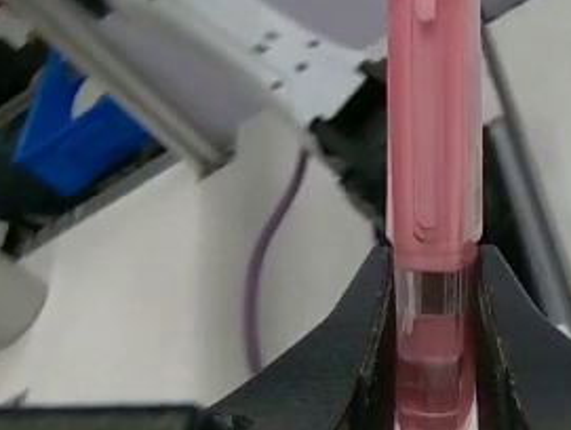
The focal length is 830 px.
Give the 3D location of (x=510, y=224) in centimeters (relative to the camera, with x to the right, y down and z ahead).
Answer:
(14.8, 0.7, 53.4)

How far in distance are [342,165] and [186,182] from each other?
16.31 inches

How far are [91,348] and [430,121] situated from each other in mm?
719

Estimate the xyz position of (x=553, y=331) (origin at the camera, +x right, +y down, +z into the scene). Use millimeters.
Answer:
(32, 14, 98)

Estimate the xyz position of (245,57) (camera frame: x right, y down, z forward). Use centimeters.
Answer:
(-2.3, -9.3, 49.7)

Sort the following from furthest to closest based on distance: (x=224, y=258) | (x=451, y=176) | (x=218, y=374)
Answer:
1. (x=224, y=258)
2. (x=218, y=374)
3. (x=451, y=176)

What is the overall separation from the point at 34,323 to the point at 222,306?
0.910 feet

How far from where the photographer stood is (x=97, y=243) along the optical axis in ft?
3.00

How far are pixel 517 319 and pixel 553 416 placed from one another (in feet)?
0.10

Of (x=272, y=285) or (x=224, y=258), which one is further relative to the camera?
(x=224, y=258)

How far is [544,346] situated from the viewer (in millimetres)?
93

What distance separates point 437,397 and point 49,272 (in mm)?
863

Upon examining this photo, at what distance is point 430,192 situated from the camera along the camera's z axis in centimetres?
12.3

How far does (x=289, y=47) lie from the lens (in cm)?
49.6

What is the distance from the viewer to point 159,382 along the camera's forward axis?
70.7cm

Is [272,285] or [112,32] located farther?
[112,32]

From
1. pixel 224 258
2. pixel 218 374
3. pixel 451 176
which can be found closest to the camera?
pixel 451 176

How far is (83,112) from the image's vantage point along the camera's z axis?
3.651 feet

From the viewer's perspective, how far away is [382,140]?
47.4cm

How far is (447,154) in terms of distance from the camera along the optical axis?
122mm

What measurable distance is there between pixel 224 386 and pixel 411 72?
55.2cm

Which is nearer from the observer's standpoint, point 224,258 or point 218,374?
point 218,374

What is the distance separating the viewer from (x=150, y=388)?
71.0 centimetres
